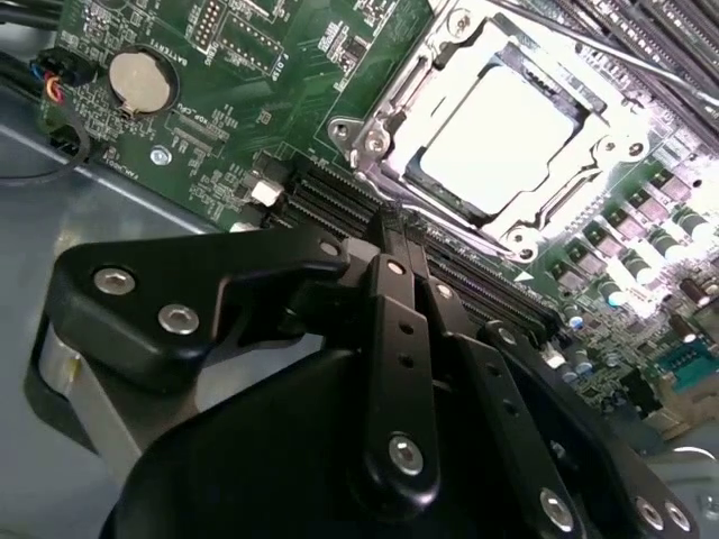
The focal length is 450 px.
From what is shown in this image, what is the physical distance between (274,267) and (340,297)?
2.1 centimetres

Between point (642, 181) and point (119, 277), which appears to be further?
point (642, 181)

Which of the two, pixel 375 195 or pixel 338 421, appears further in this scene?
pixel 375 195

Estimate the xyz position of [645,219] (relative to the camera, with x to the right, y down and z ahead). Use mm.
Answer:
(116, -19, 177)

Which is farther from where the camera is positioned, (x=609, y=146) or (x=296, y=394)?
(x=609, y=146)

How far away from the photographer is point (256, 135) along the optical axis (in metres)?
0.164

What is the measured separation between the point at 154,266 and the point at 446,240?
0.132 metres

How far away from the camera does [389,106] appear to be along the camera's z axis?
0.499 feet

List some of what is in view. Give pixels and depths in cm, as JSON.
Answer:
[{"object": "coin battery", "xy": [140, 82], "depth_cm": 14.9}, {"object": "cpu cover", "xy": [388, 107], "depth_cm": 15.2}]

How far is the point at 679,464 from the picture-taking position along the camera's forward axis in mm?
193

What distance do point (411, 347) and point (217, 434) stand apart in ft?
0.131

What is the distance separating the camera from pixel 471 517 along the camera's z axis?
0.217 ft

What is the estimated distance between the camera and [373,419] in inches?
2.59

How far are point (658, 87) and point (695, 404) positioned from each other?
153 mm

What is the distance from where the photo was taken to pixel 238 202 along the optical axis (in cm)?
18.0

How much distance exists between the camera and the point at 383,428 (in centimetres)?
6.5

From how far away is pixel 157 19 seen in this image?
14.4 centimetres

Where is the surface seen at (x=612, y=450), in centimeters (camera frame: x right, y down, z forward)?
(5.1, 3.7, 8.8)
